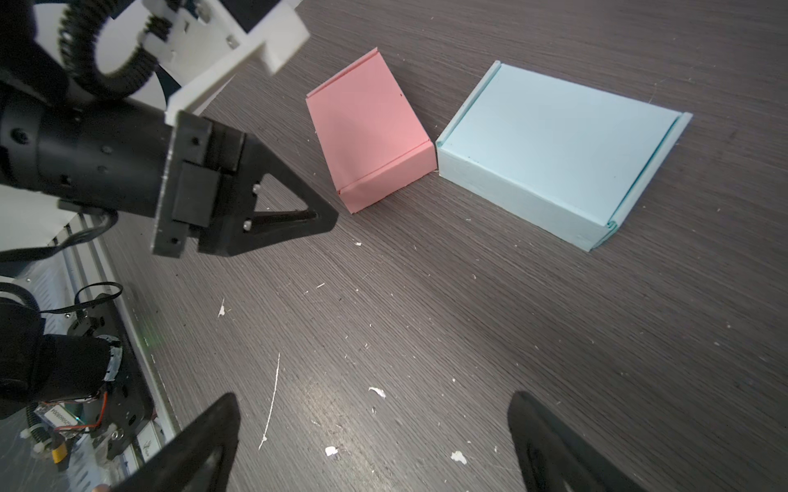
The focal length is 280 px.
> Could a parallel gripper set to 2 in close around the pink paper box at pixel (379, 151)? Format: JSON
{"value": false}
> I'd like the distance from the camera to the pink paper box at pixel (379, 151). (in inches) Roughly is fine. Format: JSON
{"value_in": 11}
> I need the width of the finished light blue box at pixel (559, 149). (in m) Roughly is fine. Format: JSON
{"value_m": 0.15}
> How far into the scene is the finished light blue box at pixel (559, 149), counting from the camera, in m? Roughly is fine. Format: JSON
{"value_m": 0.22}
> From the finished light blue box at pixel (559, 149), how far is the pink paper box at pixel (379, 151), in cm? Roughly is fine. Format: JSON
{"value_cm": 16}
